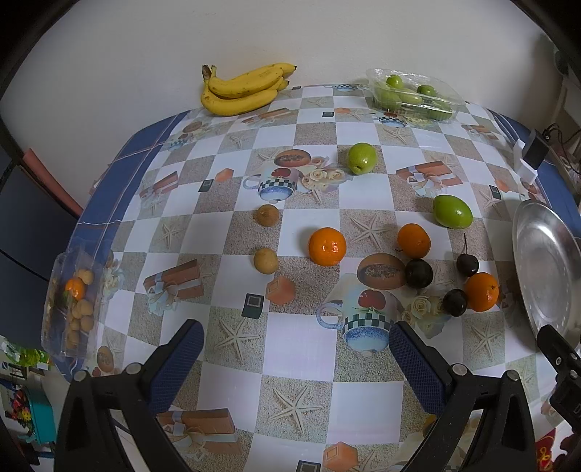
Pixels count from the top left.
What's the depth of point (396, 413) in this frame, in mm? 150mm
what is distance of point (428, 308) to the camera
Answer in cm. 18.8cm
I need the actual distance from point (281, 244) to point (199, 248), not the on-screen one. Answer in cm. 10.7cm
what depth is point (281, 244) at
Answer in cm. 24.5cm
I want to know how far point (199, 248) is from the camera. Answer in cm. 26.2cm
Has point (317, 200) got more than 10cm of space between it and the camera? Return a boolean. True
